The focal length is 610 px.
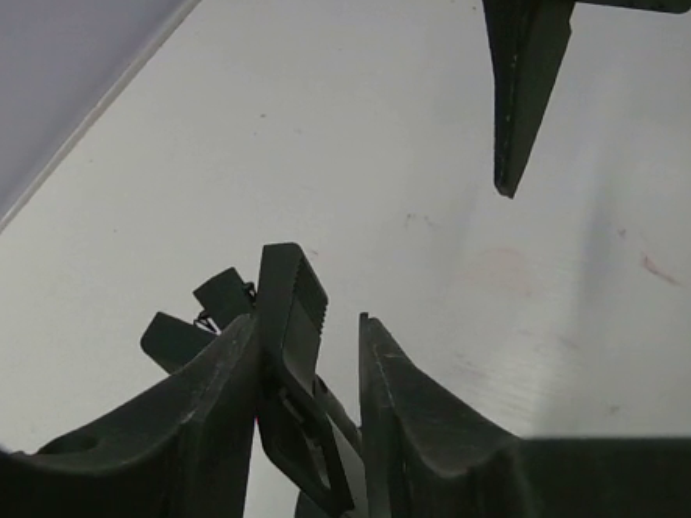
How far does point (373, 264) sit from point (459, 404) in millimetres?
351

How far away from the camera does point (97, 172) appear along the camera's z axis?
1.928 ft

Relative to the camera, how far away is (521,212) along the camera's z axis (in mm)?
437

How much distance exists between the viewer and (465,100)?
0.517 metres

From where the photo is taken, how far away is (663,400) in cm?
34.1

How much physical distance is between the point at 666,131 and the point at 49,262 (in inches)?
20.15

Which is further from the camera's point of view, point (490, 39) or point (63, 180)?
point (63, 180)

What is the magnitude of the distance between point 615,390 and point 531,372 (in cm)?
4.7

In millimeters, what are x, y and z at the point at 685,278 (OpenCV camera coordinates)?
(210, 12, 379)

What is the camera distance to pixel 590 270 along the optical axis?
0.397m

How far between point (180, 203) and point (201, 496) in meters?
0.467

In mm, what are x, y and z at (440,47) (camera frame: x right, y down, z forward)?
(88, -196, 566)

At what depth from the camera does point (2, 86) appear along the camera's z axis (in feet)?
1.870

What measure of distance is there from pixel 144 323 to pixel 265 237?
0.114 m

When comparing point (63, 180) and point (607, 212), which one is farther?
point (63, 180)

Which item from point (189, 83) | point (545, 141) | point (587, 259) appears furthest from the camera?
point (189, 83)

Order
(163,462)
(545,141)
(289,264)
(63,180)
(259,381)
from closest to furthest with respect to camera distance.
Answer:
(163,462)
(259,381)
(289,264)
(545,141)
(63,180)

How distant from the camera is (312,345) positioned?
0.170m

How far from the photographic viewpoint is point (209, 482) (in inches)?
3.72

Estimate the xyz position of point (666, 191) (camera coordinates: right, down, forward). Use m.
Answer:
(0.219, -0.046, 0.418)

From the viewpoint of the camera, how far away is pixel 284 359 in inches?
5.95

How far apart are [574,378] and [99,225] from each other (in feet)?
1.353
